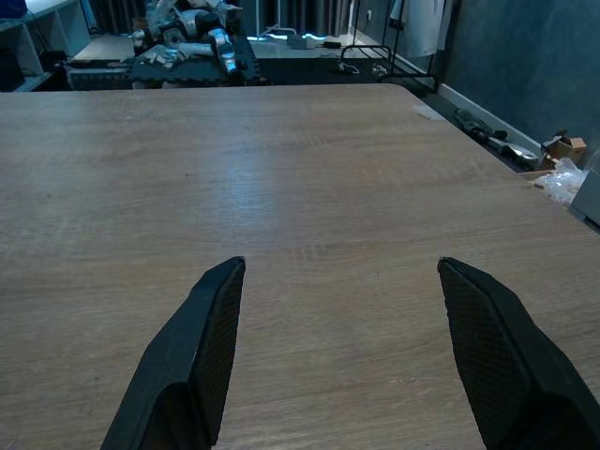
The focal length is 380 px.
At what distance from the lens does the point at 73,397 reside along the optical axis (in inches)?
6.87

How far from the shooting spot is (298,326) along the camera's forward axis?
0.676ft

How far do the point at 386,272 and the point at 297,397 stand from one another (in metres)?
0.10

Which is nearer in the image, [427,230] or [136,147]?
[427,230]

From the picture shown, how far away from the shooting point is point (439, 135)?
0.45 meters

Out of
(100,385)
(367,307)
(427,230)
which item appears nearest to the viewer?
(100,385)

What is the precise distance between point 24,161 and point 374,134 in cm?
35.2

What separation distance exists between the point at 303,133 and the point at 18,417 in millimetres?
338

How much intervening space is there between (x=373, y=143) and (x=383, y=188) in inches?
3.66

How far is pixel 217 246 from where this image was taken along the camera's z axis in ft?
0.86

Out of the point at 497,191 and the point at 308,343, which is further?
the point at 497,191

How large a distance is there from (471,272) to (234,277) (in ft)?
0.19

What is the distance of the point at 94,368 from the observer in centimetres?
18.6

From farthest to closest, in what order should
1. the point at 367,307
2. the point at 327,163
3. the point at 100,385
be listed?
the point at 327,163, the point at 367,307, the point at 100,385

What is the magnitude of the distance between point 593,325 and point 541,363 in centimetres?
19.7

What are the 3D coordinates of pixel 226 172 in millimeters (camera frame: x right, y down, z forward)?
(-66, -47, 345)

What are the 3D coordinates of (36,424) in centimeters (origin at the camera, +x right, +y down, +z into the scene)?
(-11.3, 8.6, 16.4)

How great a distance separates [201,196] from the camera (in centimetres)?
31.1

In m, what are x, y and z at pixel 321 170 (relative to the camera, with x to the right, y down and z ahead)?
(0.021, -0.051, 0.353)

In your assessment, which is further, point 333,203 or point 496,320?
point 333,203

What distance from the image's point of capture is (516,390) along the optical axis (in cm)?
6.8

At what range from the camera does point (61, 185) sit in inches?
12.64

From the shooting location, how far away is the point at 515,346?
2.78 inches
